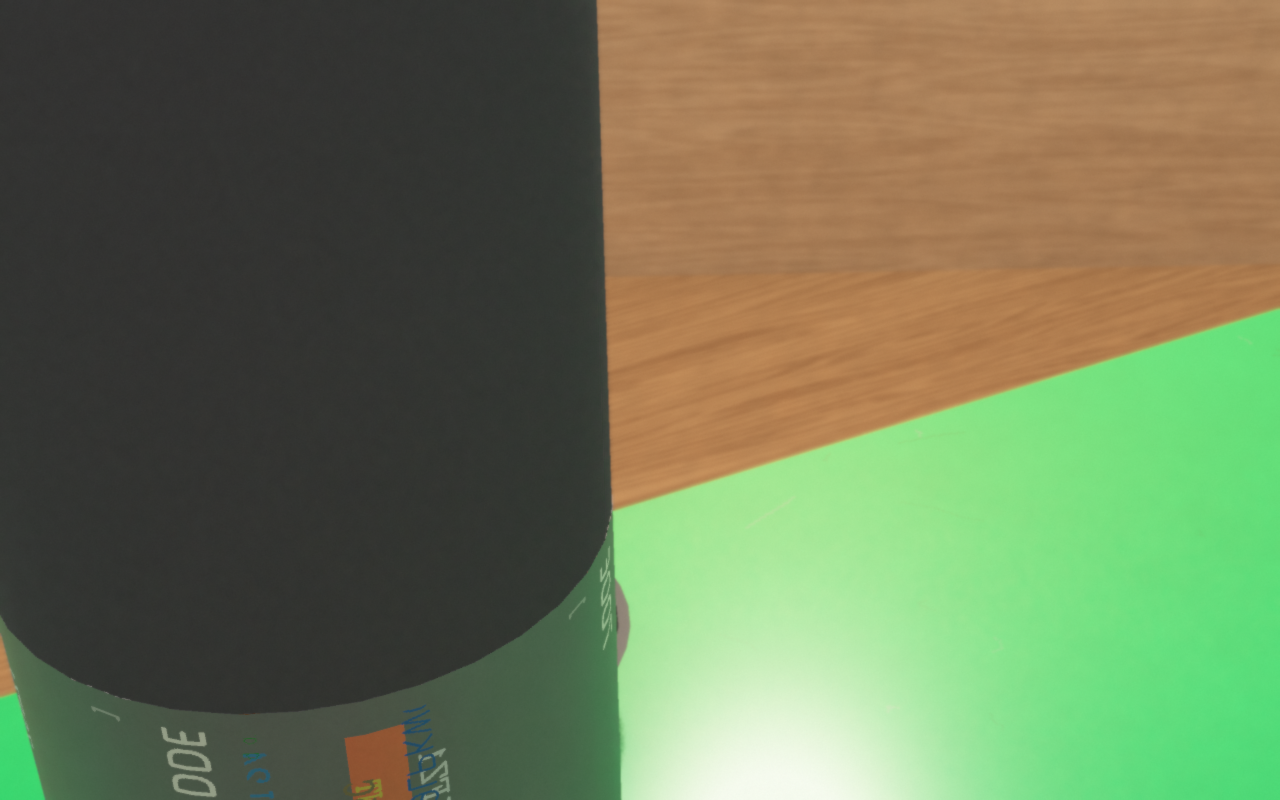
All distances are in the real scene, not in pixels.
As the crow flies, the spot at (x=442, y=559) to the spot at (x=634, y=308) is 223.8 centimetres.
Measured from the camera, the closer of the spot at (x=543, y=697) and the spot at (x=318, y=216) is the spot at (x=318, y=216).
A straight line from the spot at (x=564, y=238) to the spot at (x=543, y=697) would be 6.5 centimetres long.
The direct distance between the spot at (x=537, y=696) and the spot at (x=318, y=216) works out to 8.1 centimetres.
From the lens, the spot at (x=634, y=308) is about 245.0 centimetres away.
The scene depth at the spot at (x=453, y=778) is 23.5 centimetres.
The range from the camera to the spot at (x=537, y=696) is 24.0 centimetres.
